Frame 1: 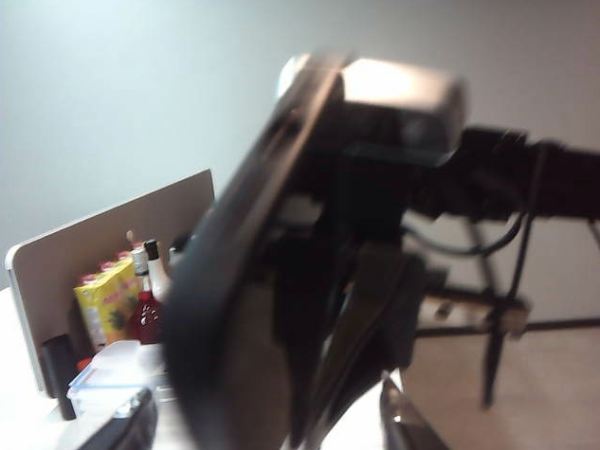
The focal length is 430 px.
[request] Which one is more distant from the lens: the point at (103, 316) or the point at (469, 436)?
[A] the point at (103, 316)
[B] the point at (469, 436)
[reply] B
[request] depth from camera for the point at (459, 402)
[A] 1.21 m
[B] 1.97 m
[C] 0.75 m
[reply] B
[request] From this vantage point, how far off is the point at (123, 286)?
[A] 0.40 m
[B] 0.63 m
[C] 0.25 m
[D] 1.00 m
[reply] D
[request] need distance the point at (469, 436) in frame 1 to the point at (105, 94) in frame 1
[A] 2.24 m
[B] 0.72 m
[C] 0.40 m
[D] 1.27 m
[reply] A
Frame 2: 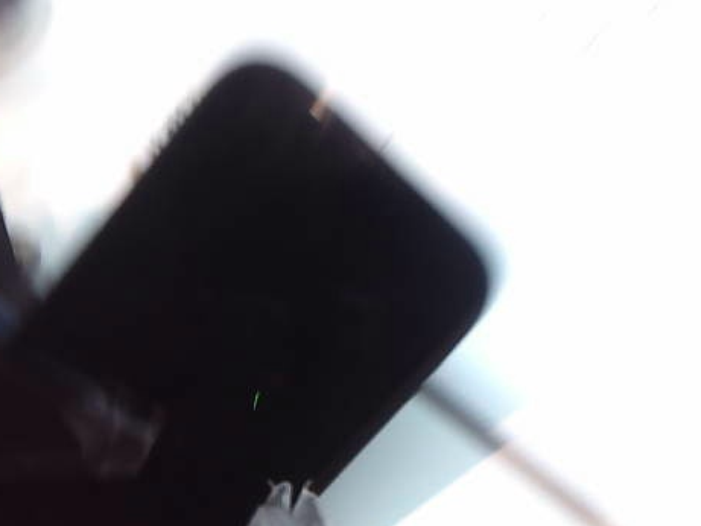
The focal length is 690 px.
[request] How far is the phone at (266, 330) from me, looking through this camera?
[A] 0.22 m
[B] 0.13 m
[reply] A
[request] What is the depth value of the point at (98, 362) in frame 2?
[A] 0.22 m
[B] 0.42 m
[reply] A
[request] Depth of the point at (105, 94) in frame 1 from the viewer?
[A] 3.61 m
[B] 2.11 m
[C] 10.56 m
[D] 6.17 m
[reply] B
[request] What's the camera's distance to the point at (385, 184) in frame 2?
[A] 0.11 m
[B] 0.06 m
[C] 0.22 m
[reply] C
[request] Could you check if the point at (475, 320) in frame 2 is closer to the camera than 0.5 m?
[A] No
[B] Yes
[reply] B
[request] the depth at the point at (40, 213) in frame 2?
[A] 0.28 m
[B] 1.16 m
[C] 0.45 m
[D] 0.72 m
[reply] A
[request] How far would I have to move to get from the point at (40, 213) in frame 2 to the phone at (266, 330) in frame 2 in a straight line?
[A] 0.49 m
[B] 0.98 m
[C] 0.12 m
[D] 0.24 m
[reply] C
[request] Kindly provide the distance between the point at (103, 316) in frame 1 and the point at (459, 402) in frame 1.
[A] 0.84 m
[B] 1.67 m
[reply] B
